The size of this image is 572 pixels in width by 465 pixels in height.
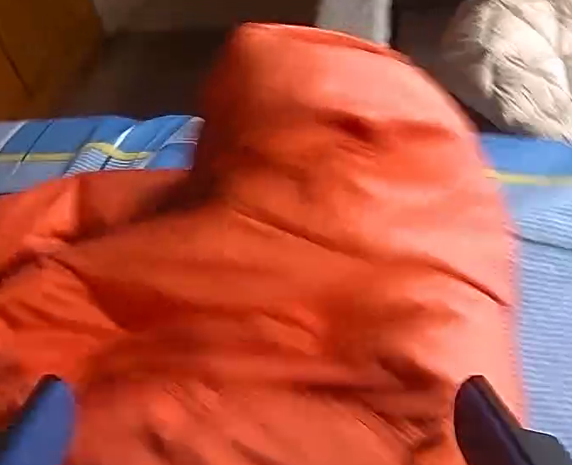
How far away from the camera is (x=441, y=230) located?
138 mm

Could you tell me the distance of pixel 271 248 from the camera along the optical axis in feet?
0.436

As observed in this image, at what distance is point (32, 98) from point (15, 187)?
3.512 feet

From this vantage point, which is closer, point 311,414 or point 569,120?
point 311,414

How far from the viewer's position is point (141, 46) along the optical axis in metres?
1.446

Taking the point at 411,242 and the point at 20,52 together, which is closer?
the point at 411,242

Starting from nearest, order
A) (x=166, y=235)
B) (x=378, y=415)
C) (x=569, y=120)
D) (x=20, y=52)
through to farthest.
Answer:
(x=378, y=415) → (x=166, y=235) → (x=569, y=120) → (x=20, y=52)

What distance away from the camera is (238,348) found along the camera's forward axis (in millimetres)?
127

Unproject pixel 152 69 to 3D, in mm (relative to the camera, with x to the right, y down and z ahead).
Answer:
(-363, -450, 1363)

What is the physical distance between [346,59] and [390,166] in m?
0.034

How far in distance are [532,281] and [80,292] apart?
0.201 metres

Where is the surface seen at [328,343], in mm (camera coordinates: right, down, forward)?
(10, 27, 126)

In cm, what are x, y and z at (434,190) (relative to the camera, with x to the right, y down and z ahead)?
(4.1, -1.2, 14.2)

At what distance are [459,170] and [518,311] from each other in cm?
11.3

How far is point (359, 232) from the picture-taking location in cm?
13.2

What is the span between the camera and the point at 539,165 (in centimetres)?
28.1

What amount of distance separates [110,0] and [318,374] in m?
1.571

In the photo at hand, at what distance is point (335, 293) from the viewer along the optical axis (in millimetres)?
129

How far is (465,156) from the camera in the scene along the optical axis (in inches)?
5.86

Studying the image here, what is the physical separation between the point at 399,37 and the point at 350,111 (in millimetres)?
683

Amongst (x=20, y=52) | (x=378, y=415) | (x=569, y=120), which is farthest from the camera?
(x=20, y=52)

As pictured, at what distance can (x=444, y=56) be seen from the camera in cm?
54.5

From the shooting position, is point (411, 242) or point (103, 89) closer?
point (411, 242)
